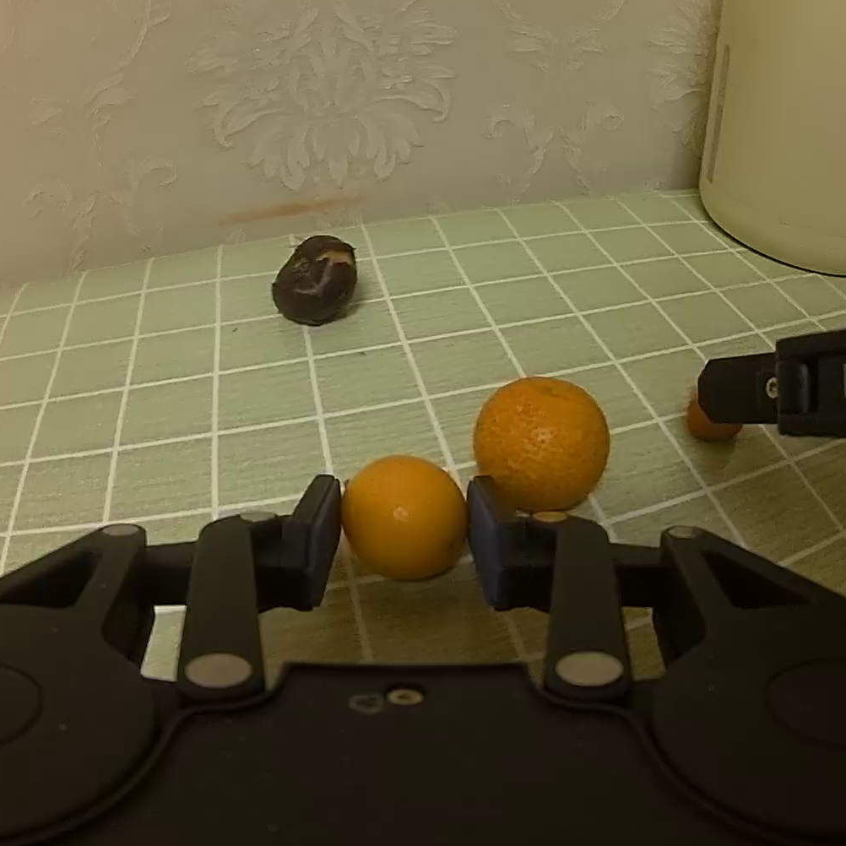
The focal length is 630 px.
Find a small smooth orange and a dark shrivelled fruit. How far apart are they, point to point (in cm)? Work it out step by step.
Small smooth orange: pixel (405, 517), depth ≈ 13.4 cm
Dark shrivelled fruit: pixel (314, 293), depth ≈ 25.2 cm
Difference across the image ≈ 6.9 cm
Depth difference = 25.2 − 13.4 = 11.8 cm
Distance = √(difference across the image² + depth difference²) = √(6.9² + 11.8²) = 13.7 cm
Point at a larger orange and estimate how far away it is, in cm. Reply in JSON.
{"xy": [542, 442], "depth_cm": 16.4}
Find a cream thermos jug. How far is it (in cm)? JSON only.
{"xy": [819, 40], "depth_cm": 22.5}
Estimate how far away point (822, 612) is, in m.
0.063
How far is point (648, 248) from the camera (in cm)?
31.0
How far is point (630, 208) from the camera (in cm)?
34.8
